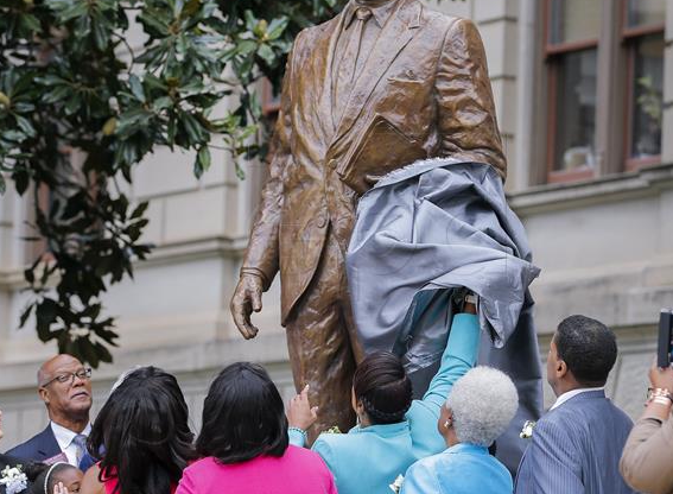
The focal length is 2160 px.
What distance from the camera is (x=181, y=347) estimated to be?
70.1 ft

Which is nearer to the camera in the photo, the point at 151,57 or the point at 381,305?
the point at 381,305

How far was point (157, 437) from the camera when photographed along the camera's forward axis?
6.99m

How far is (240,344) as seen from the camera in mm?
20707

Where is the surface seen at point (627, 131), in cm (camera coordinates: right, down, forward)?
(251, -100, 1862)

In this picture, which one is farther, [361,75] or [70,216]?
[70,216]

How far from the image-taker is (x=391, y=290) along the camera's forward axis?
8.23 m

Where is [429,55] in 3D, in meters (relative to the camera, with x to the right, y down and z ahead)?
(0.37, -0.76, 8.52)

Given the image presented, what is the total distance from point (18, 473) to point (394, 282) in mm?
1765

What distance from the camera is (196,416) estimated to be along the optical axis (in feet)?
67.1

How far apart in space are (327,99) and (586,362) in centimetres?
216

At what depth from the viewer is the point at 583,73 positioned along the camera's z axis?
19.2 meters

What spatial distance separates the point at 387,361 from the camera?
7.39 metres

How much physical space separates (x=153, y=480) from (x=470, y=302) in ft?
5.45

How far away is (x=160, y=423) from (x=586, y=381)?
138 cm

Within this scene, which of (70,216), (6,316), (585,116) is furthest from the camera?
(6,316)

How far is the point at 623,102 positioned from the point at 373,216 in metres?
10.6

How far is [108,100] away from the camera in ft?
46.9

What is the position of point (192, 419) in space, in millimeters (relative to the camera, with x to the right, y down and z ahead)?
(-1335, 1605, 20177)

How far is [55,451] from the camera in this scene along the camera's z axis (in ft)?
32.5

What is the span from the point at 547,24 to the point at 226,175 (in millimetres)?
4183

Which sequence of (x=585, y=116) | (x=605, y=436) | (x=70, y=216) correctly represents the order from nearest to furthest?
(x=605, y=436), (x=70, y=216), (x=585, y=116)

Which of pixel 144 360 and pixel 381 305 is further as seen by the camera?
pixel 144 360
